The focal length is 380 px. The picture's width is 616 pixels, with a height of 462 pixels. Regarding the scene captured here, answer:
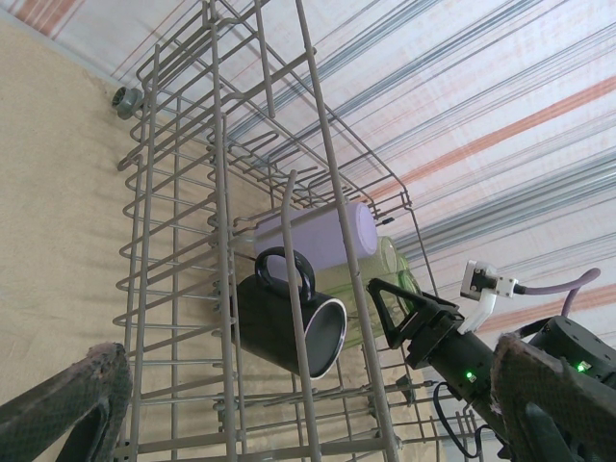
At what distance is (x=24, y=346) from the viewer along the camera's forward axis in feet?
0.86

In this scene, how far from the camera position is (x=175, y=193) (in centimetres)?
40.4

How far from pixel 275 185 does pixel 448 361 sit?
14.89 inches

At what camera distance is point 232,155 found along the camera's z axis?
0.54m

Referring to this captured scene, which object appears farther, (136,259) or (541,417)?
(136,259)

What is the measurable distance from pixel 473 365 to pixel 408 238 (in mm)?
688

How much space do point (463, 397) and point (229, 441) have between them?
0.935 feet

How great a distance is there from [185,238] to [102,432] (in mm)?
343

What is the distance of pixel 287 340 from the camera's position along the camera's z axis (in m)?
0.33

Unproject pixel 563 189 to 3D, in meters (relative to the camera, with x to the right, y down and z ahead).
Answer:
(0.604, -0.092, 0.864)

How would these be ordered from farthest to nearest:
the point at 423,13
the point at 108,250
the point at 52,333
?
the point at 423,13
the point at 108,250
the point at 52,333

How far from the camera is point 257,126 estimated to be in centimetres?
57.0

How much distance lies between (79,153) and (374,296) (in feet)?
1.11

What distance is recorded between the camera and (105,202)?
35.8 cm

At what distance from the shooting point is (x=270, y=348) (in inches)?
13.70

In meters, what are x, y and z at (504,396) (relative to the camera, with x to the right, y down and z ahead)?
(0.048, 0.040, 0.088)

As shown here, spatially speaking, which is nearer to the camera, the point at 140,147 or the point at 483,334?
the point at 140,147

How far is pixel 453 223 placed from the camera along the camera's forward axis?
976 millimetres

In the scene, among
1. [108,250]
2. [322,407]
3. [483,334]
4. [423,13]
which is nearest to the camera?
[108,250]

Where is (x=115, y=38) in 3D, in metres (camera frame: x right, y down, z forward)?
(-0.211, -0.212, 0.416)

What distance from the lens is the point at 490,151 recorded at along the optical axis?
0.74 meters

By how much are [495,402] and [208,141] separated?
17.66 inches
